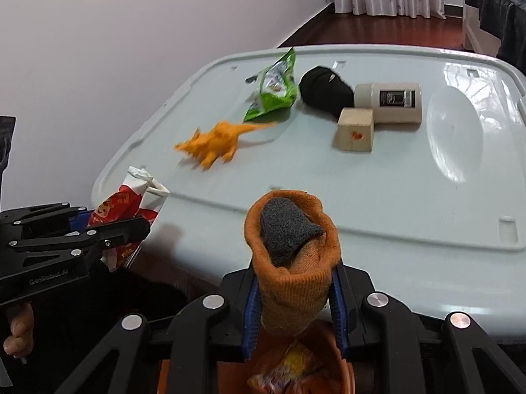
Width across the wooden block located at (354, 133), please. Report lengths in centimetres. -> 3.7cm
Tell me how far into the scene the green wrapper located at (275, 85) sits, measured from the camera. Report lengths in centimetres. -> 34.8cm
